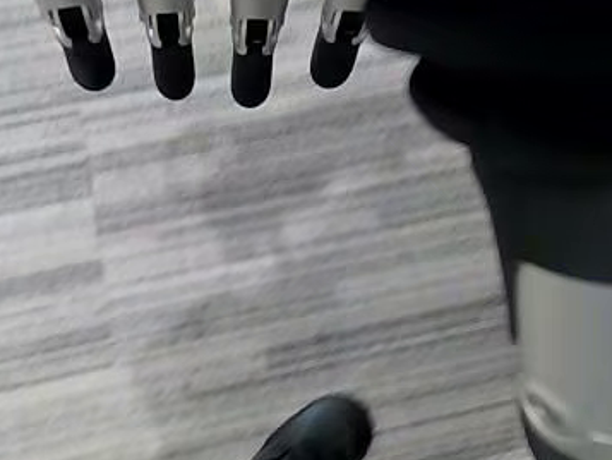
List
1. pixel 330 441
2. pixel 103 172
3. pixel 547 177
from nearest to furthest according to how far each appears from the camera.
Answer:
1. pixel 547 177
2. pixel 330 441
3. pixel 103 172

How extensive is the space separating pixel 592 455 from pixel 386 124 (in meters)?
0.587

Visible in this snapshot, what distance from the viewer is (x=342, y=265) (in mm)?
584

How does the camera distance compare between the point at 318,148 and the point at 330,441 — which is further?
the point at 318,148

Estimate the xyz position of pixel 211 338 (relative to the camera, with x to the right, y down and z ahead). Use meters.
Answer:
(-0.099, 0.112, 0.549)

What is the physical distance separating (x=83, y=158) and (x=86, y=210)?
6.6cm

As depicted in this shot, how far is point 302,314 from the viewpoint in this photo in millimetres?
565

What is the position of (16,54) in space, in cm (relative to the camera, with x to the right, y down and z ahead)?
(-37.0, -22.5, 64.0)

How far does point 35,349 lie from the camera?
1.735 feet

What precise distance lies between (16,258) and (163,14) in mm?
495

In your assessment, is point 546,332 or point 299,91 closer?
point 546,332

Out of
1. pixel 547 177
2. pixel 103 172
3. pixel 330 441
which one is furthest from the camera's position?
pixel 103 172

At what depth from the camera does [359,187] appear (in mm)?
614

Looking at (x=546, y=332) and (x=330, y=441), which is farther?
(x=330, y=441)

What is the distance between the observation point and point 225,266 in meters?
0.573

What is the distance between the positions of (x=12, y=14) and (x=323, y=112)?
0.430 m

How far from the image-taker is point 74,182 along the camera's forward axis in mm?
589

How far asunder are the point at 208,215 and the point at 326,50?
46.9 cm

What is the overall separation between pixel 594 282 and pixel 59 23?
11.6cm

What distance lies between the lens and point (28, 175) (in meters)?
0.587

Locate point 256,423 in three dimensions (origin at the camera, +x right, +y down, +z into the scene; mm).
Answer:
(-50, 189, 529)

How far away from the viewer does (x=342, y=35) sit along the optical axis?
0.119m

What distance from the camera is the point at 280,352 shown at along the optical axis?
0.551 m
